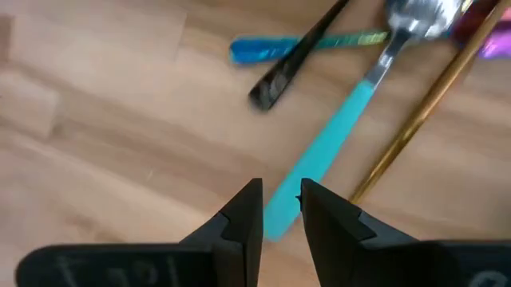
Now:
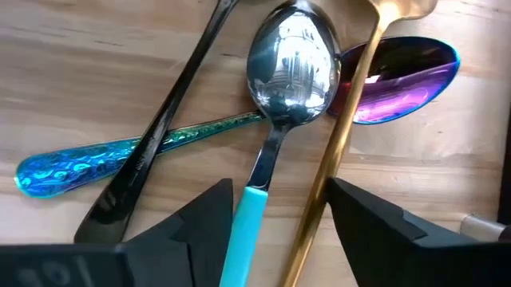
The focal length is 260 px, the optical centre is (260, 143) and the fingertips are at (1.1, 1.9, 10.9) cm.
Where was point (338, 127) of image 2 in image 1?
[459, 55]
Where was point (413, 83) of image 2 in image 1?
out of view
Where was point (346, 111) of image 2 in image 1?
[473, 41]
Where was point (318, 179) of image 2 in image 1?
[428, 97]
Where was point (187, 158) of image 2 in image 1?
[329, 58]
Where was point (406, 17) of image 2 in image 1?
out of view
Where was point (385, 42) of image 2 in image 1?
out of view
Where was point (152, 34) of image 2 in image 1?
out of view
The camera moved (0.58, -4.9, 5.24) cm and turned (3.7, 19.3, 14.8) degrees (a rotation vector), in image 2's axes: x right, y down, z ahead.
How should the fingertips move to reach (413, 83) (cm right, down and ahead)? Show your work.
Same point in image 1: out of view, so can't triangulate
Depth ≈ 10.1 cm
Right of the camera = (x - centre x) × depth / focal length = (413 - 260) × 10.1 / 260 = 5.9 cm
Down from the camera = (y - centre y) × depth / focal length = (83 - 143) × 10.1 / 260 = -2.3 cm
From the fingertips = (right, down, depth) - fingertips = (5.9, -2.3, 10.1) - (1.1, 1.9, 10.9) = (4.8, -4.2, -0.8) cm
Between the fingers? no
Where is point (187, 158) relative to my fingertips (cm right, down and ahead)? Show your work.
Same point in image 1: (329, 58)
Lens distortion: small
With the camera's turn undone = (329, 58) rotated by (-3.7, -19.3, -14.8) degrees = (219, 74)
Disparity in y = 74 - 158 = -84 px
Pixels from centre = 74 - 143 = -69 px
Depth = (focal length × move down - pixels from centre × move ahead) / disparity = (260 × (-4.9) - (-69) × 5.24) / (-84) = (-1274 - (-361.56)) / (-84) = -912.44 / (-84) = 10.9 cm
Right of the camera = (x - centre x) × depth / focal length = (187 - 260) × 10.9 / 260 = -3.1 cm
Down from the camera = (y - centre y) × depth / focal length = (158 - 143) × 10.9 / 260 = 0.6 cm
From the fingertips = (right, down, depth) - fingertips = (-3.1, 0.6, 10.9) - (1.1, 1.9, 10.9) = (-4.2, -1.3, 0.0) cm
Between the fingers? maybe
